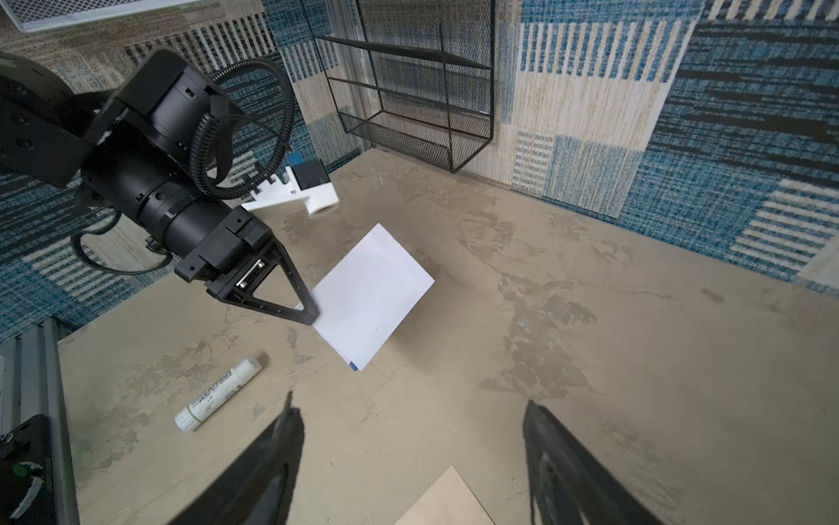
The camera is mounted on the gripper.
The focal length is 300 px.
how far ahead of the gripper tips is the white glue stick along its axis
Tell me briefly.
190 mm from the fingertips.

Does the end effector need a leftward or rightward shift to align with the white glue stick? Tell me briefly.
Left.

